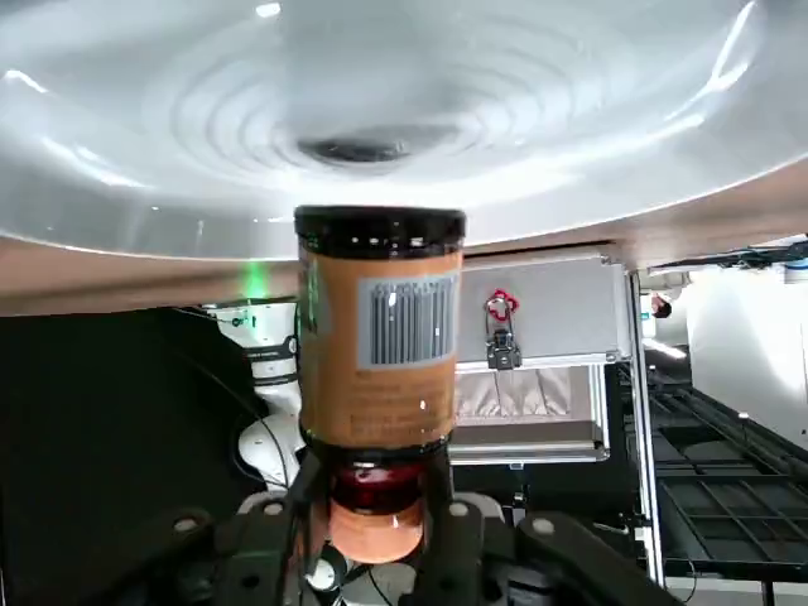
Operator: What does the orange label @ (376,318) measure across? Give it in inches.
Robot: 1.5
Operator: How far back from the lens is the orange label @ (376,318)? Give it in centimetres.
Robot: 10.9
